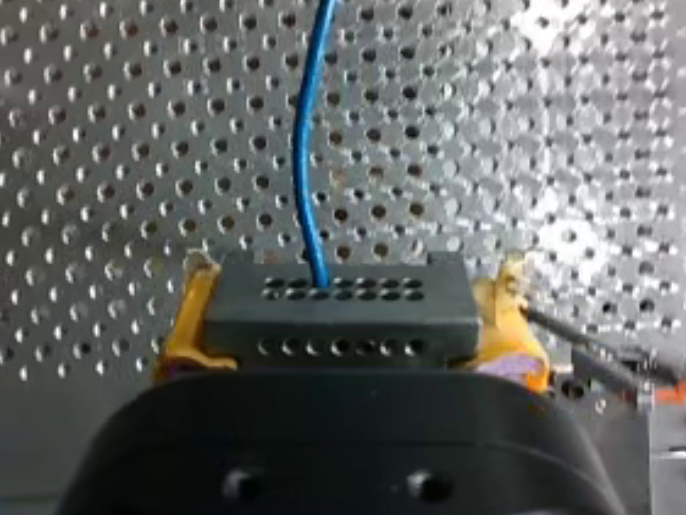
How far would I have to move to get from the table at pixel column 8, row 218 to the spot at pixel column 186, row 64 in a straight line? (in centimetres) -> about 12.2 cm
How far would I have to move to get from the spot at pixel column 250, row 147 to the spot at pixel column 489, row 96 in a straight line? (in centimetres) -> about 12.6 cm
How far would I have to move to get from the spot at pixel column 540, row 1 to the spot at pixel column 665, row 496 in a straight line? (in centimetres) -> about 27.2 cm
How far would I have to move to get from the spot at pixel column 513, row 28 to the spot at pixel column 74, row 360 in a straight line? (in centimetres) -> about 28.6 cm
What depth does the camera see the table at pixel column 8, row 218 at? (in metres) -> about 0.378 m
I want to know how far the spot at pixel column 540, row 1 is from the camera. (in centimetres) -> about 37.2 cm
